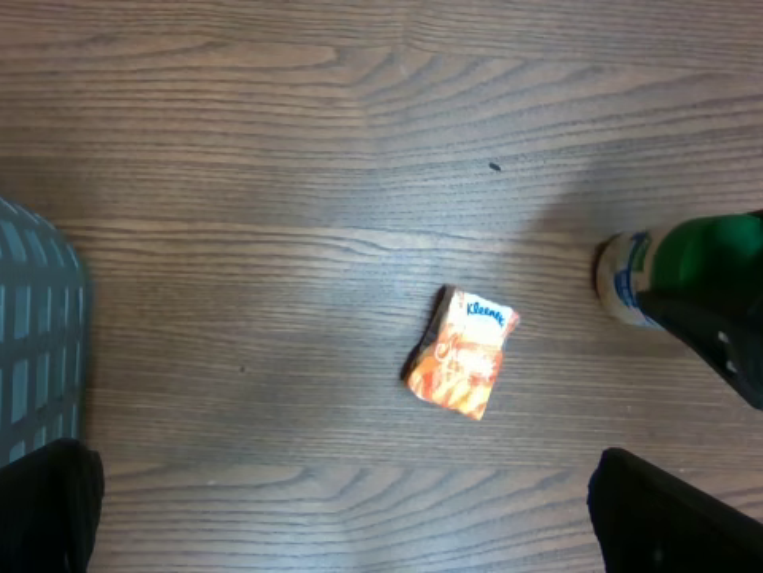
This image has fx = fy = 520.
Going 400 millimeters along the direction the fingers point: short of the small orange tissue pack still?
No
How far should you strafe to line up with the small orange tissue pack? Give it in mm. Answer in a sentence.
The sideways correction needed to align the end effector with the small orange tissue pack is 73 millimeters right.
